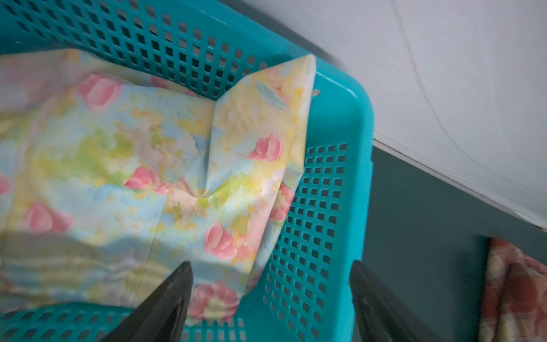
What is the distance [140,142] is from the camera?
15.8cm

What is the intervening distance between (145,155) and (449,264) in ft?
1.667

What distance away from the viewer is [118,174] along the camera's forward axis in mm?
153

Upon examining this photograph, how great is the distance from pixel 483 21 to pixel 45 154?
309 mm

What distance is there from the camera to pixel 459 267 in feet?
1.187

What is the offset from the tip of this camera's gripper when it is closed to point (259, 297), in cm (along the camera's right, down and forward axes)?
(-1.2, 8.5, 11.7)

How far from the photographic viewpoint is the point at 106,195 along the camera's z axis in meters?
0.157

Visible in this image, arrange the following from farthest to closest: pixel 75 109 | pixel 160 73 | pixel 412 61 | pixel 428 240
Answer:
pixel 428 240, pixel 160 73, pixel 412 61, pixel 75 109

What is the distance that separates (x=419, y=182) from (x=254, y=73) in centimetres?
35.4

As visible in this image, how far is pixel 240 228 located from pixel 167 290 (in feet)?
0.362

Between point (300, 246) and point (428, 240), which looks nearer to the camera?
point (300, 246)

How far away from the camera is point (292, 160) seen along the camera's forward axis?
0.187 metres

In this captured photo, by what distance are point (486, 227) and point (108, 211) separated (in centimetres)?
64.6

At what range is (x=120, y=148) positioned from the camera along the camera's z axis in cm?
15.2

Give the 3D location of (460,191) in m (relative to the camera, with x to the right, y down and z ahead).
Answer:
(0.383, 0.049, 0.386)

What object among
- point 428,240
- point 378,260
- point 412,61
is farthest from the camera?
point 428,240

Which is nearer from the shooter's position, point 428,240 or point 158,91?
point 158,91

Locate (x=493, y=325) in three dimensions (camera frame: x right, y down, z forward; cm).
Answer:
(39.4, 26.3, 33.8)

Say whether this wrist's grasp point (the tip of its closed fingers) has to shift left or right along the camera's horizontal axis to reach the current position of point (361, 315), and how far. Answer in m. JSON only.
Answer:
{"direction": "right", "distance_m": 0.041}

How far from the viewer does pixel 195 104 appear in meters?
0.179

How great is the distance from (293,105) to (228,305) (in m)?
0.184

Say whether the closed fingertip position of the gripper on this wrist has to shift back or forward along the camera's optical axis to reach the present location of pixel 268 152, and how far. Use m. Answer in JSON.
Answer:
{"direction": "forward", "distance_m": 0.074}

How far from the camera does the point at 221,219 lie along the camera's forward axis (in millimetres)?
180

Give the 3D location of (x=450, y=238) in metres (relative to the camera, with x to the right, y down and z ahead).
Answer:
(0.338, 0.129, 0.360)

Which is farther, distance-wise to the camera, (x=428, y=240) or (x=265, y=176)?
(x=428, y=240)

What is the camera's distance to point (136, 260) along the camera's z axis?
170 mm

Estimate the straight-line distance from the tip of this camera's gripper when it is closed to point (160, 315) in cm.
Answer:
4.6
